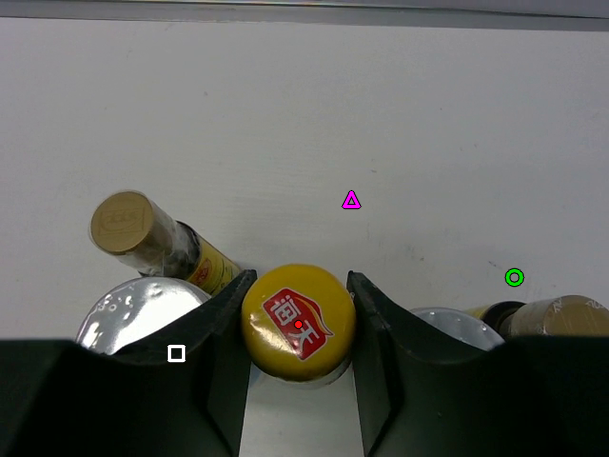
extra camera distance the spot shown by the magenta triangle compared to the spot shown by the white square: 24 centimeters.
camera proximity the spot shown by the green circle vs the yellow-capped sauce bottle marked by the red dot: The yellow-capped sauce bottle marked by the red dot.
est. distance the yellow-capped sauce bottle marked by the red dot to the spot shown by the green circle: 25 centimeters.
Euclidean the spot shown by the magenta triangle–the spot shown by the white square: 26 centimeters.
